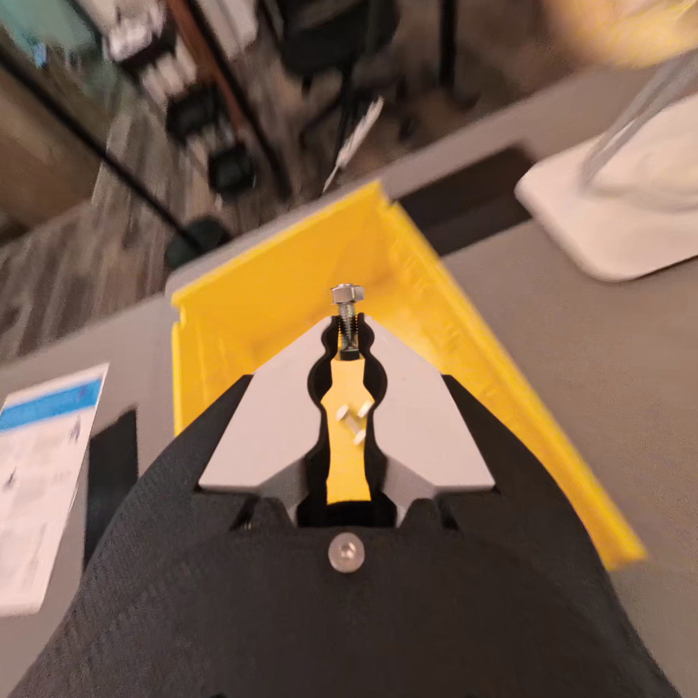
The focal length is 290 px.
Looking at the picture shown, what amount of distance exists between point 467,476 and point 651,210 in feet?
1.184

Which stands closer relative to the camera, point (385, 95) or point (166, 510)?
point (166, 510)

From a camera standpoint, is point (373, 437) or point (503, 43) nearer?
point (373, 437)

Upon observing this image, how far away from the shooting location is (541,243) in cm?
29.5

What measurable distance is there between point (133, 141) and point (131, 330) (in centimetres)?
324.9

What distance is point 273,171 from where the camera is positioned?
1671 mm

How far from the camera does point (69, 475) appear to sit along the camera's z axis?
14.85 inches

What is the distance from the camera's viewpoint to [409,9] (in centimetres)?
207.4

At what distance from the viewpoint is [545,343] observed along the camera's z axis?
0.840 feet

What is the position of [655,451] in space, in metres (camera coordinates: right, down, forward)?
(0.215, 0.072, 0.205)

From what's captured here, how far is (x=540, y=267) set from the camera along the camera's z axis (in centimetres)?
28.5

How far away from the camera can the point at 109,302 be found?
1.721 metres

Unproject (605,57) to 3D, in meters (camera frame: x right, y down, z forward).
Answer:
(0.129, -0.147, 0.147)

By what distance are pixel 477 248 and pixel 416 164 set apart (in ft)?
0.556

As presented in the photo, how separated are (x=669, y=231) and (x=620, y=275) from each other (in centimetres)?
6.1

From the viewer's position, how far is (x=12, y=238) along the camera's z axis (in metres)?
2.525

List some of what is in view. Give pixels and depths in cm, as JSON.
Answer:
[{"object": "threaded bolt", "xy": [347, 321], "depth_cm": 14.1}, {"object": "hex nut", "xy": [347, 293], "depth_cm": 13.8}, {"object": "yellow bin", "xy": [264, 287], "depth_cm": 29.2}]

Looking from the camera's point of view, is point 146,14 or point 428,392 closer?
point 428,392
